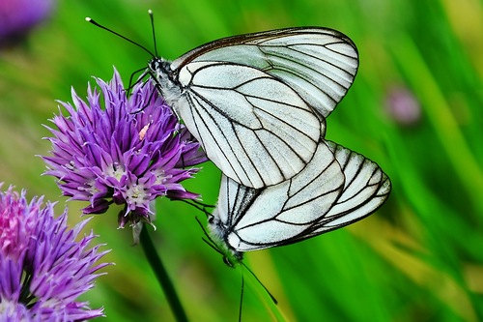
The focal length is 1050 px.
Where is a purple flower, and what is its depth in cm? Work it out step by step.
Pixel: (123, 150)
Edge pixels: (49, 129), (198, 169)
Size in pixels = √((198 - 49)² + (169 - 129)²) = 154 px
True size ≈ 2.8 cm
Depth = focal length · true size / size in pixels = 1050 · 2.8 / 154 = 19.1 cm
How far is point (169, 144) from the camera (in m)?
0.198
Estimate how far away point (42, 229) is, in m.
0.182
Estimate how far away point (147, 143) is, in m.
0.190
